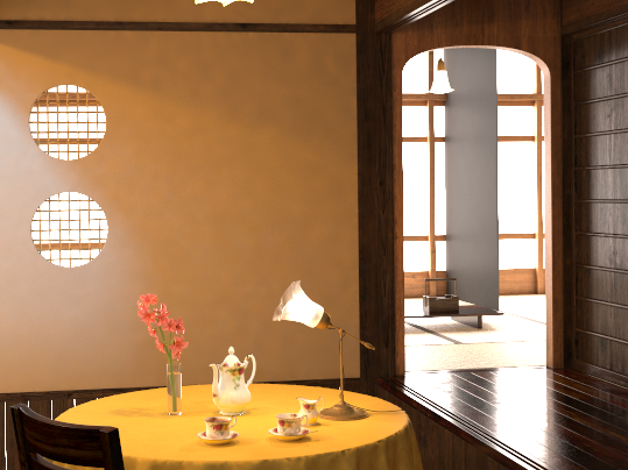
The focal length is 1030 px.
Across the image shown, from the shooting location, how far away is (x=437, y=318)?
8.86 m

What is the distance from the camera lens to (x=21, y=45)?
18.3 ft

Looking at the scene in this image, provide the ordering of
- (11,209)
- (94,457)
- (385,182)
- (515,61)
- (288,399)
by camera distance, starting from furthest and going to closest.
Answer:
(515,61)
(385,182)
(11,209)
(288,399)
(94,457)

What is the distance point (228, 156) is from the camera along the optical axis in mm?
5842

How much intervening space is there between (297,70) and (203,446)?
302 centimetres

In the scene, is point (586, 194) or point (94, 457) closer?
point (94, 457)

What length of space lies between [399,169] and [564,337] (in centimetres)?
144

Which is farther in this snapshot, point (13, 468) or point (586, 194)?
point (586, 194)

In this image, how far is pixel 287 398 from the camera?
4170 mm

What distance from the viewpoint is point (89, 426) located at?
2522 mm

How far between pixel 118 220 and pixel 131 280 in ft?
1.14

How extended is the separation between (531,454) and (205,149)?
254 centimetres

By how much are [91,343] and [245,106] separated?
1593mm

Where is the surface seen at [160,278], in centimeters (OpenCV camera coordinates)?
(-87, 25, 578)

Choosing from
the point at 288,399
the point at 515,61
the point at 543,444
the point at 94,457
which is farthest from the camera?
the point at 515,61

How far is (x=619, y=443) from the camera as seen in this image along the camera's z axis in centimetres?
447

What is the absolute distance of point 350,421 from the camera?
3747mm

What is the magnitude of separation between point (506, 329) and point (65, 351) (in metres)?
3.74

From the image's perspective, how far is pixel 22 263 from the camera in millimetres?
5613

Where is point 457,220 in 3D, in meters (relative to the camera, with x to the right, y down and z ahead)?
(1.41, -0.15, 10.28)

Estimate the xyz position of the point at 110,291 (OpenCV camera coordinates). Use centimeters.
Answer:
(-114, 32, 572)

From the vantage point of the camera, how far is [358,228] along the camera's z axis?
19.7ft

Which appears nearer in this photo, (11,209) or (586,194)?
(11,209)
